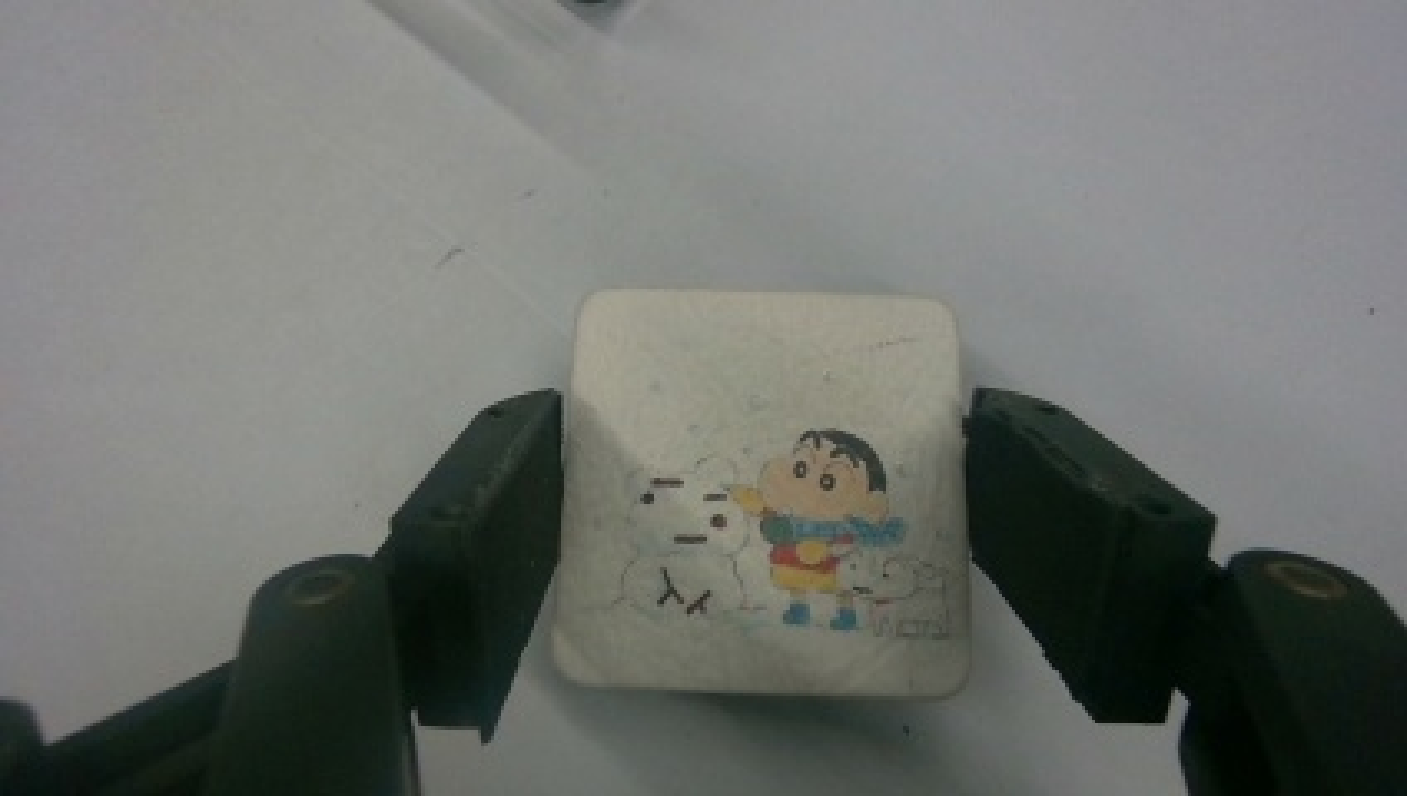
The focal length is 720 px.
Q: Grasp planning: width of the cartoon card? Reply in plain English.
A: Maybe 5.0 centimetres.
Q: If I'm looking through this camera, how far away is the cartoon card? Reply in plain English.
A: Maybe 8.9 centimetres.
